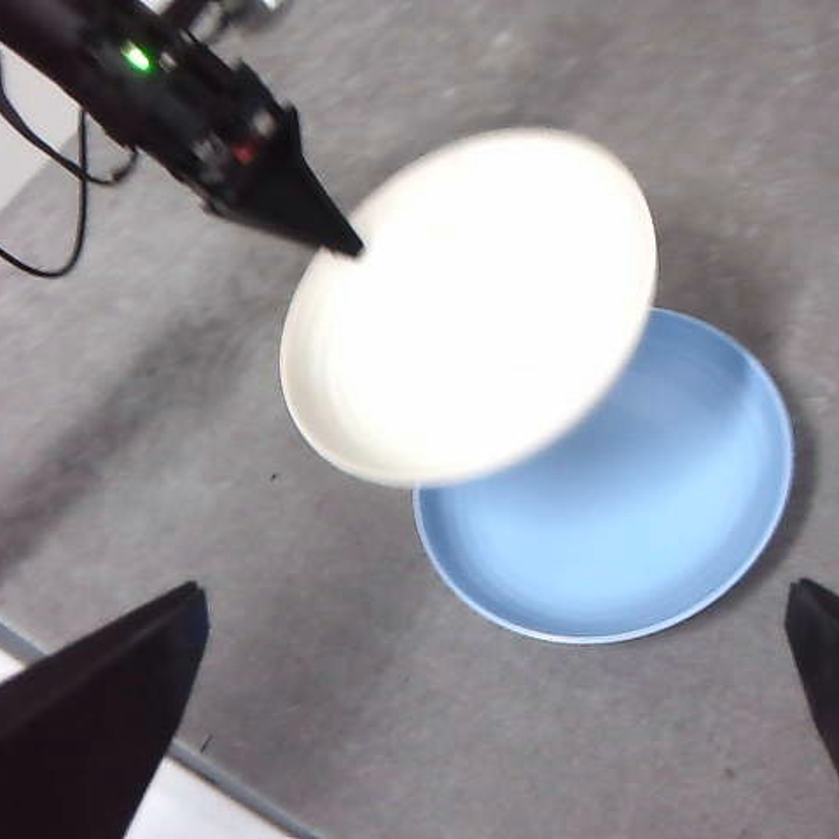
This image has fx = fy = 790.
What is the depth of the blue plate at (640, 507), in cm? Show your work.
Physical span ≈ 18.9 cm
Edge pixels: (478, 612), (776, 386)
Span in the image = sqrt((776 - 478)^2 + (612 - 386)^2) = 374 px
Depth = focal length * physical span / span in the image = 790 * 18.9 / 374 = 39.9 cm
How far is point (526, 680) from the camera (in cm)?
39.1
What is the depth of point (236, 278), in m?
0.61
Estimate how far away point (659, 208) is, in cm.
52.5
